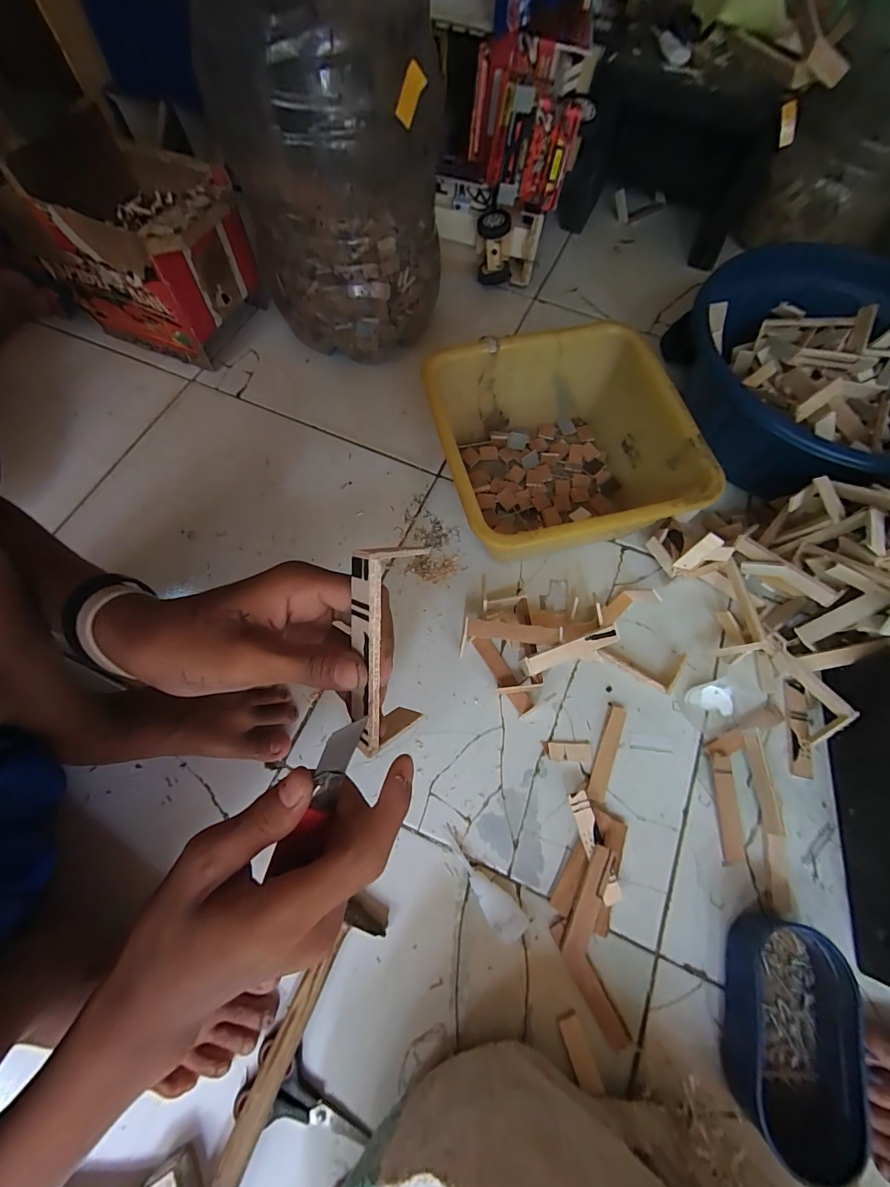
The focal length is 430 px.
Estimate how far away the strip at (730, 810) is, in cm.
42.9
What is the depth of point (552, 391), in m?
0.459
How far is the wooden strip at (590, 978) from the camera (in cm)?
38.0
